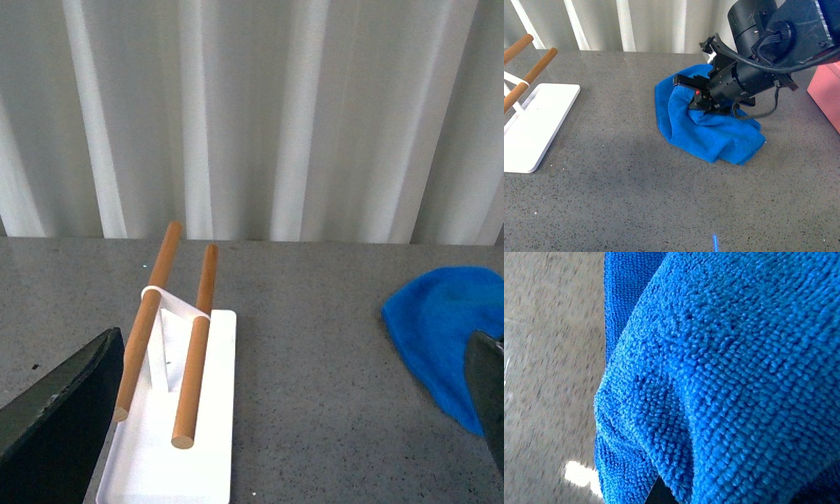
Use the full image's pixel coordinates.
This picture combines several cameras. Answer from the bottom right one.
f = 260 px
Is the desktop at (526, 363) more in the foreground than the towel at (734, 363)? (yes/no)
No.
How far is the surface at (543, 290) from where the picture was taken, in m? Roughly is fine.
The range from the camera to the surface at (543, 290) is 0.20 metres.
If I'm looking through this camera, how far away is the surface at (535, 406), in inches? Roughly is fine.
The camera sees the surface at (535, 406) at a depth of 8 inches.
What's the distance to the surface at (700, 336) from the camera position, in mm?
The distance between the lens and the surface at (700, 336) is 66 millimetres.
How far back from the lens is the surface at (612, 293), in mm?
Relative to the camera, the surface at (612, 293) sits at a depth of 141 millimetres.
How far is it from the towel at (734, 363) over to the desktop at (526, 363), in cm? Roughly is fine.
The distance from the towel at (734, 363) to the desktop at (526, 363) is 19 centimetres.
